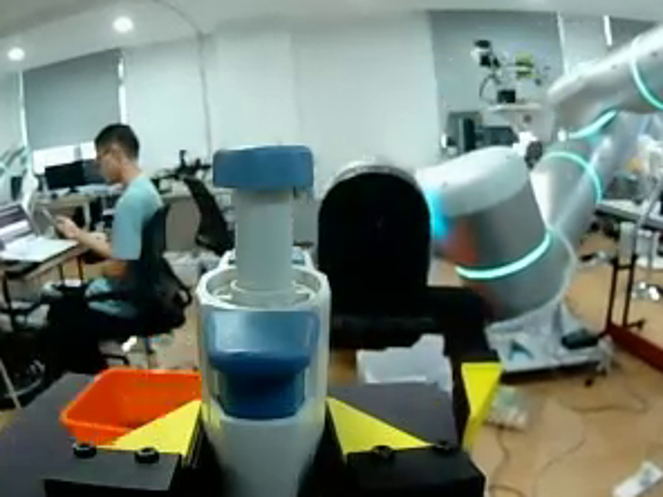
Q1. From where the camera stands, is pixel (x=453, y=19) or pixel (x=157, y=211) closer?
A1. pixel (x=157, y=211)

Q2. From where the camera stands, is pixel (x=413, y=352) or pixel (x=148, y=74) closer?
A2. pixel (x=413, y=352)

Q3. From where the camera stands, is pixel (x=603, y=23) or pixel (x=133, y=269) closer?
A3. pixel (x=133, y=269)

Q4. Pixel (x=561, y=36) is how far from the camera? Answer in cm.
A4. I'd estimate 490 cm.

